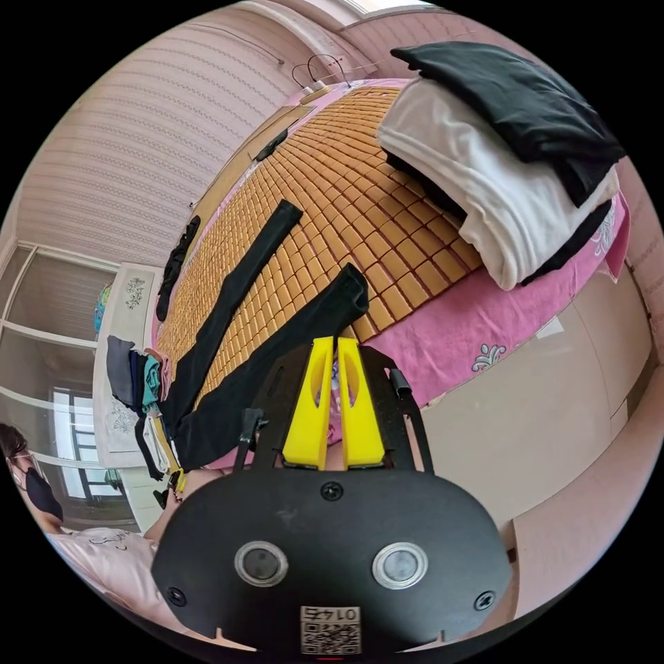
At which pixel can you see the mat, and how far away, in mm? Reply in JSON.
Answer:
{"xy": [346, 180], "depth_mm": 288}

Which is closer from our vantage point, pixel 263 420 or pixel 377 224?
pixel 263 420

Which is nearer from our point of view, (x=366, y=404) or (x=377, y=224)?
(x=366, y=404)

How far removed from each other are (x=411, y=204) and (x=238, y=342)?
0.41m

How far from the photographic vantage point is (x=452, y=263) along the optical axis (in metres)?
0.18

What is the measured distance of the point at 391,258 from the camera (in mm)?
225

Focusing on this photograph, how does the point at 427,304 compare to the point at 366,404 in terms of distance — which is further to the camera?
the point at 427,304

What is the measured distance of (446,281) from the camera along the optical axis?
184mm

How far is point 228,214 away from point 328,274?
670 mm

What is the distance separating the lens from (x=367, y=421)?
0.226 feet

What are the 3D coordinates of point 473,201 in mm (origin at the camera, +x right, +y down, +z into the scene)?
(111, -105, 103)

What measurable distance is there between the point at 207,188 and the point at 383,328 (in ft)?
6.68

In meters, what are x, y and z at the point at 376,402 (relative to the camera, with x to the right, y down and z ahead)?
(0.019, 0.027, 0.075)

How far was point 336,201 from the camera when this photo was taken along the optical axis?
0.960 ft

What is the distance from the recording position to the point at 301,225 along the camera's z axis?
0.33 meters

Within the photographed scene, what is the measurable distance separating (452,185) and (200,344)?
65.3 cm

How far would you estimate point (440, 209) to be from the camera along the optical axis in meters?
0.19

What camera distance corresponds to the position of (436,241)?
193mm
